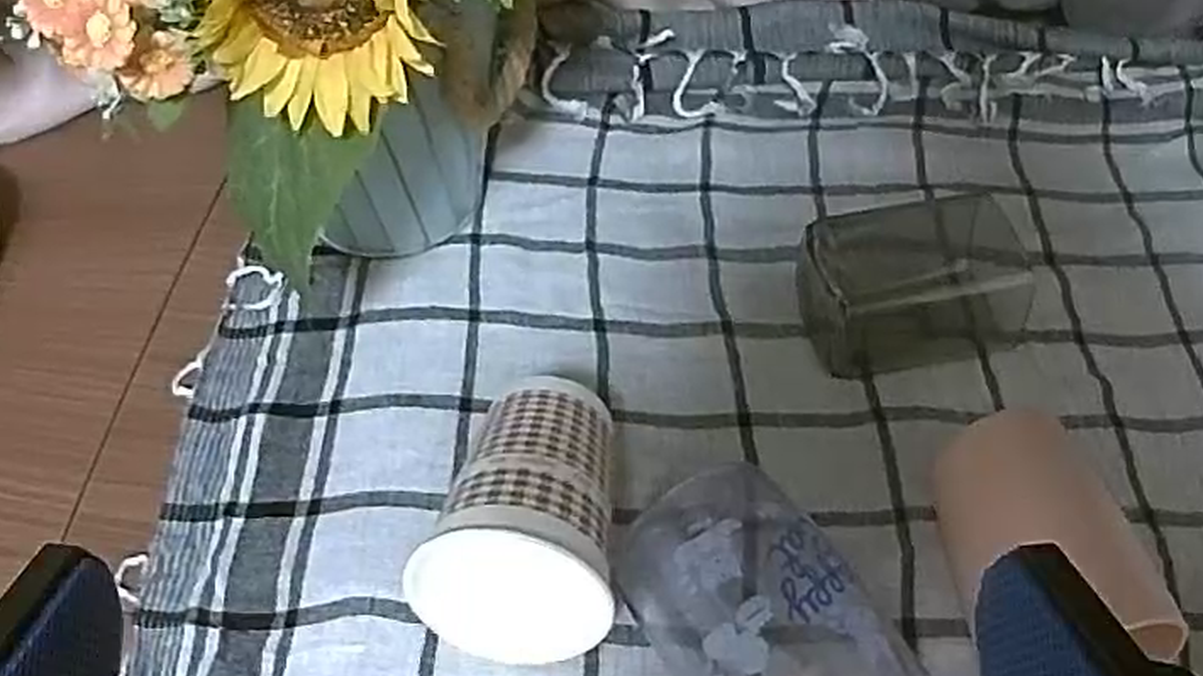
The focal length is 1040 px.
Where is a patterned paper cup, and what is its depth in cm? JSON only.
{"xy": [507, 576], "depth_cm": 33.8}
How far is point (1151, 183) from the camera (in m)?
0.53
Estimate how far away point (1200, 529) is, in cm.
37.4
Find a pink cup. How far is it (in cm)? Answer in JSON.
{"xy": [1015, 485], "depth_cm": 33.8}
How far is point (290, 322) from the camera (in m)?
0.50
